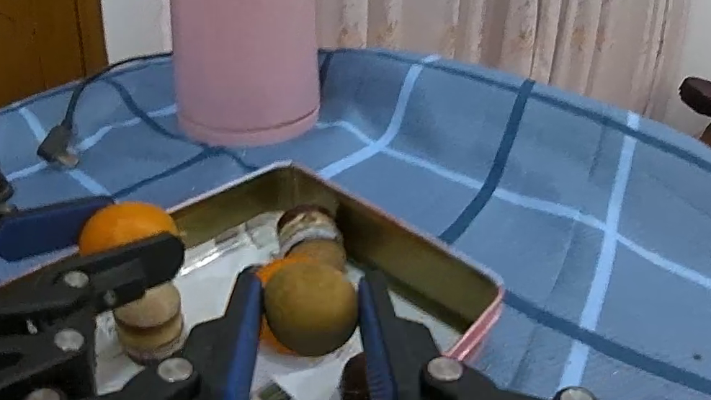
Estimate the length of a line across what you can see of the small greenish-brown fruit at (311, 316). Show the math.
Actual size ≈ 2.6 cm
Edges: (311, 262), (311, 356)
Size in pixels = 356 − 262 = 94 px
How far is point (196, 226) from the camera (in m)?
0.235
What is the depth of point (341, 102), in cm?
43.9
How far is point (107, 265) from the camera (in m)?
0.123
